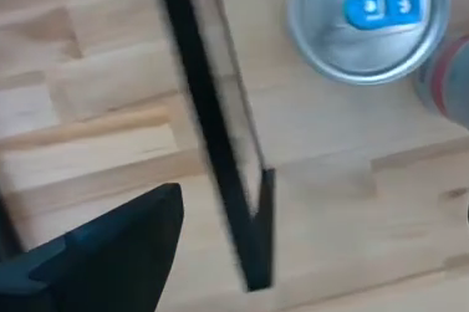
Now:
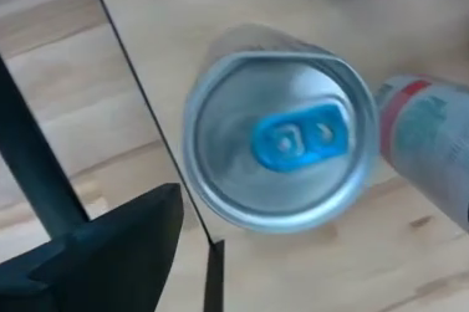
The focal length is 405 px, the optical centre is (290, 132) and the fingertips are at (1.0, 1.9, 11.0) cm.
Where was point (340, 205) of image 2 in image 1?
[409, 68]
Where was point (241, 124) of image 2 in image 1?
out of view
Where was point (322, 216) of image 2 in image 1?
[394, 76]
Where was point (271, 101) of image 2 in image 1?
out of view
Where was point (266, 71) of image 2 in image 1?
out of view
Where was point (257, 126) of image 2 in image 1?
out of view
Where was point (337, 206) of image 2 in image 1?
[407, 69]
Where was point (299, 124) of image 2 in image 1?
out of view
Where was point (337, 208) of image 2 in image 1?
[407, 70]
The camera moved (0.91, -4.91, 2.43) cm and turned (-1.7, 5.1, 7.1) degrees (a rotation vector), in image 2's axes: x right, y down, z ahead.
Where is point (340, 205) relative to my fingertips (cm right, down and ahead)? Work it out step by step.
In image 1: (409, 68)
Lens distortion: small
Without the rotation = (409, 68) rotated by (1.7, -5.1, -7.1) degrees = (362, 45)
Shift in y = 45 - 205 = -160 px
Pixels from centre = 45 - 132 = -87 px
Depth = (focal length × move down - pixels from centre × move ahead) / shift = (405 × (-4.91) - (-87) × 2.43) / (-160) = (-1988.55 - (-211.41)) / (-160) = -1777.14 / (-160) = 11.1 cm
Right of the camera = (x - centre x) × depth / focal length = (340 - 290) × 11.1 / 405 = 1.4 cm
Down from the camera = (y - centre y) × depth / focal length = (205 - 132) × 11.1 / 405 = 2.0 cm
From the fingertips = (right, down, depth) - fingertips = (1.4, 2.0, 11.1) - (1.0, 1.9, 11.0) = (0.4, 0.1, 0.1) cm
Between the fingers? yes
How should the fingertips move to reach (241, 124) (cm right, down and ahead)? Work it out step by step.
In image 1: out of view, so can't triangulate
Estimated depth ≈ 10.2 cm
Right of the camera = (x - centre x) × depth / focal length = (241 - 290) × 10.2 / 405 = -1.2 cm
Down from the camera = (y - centre y) × depth / focal length = (124 - 132) × 10.2 / 405 = -0.2 cm
From the fingertips = (right, down, depth) - fingertips = (-1.2, -0.2, 10.2) - (1.0, 1.9, 11.0) = (-2.2, -2.1, -0.8) cm
Between the fingers? no
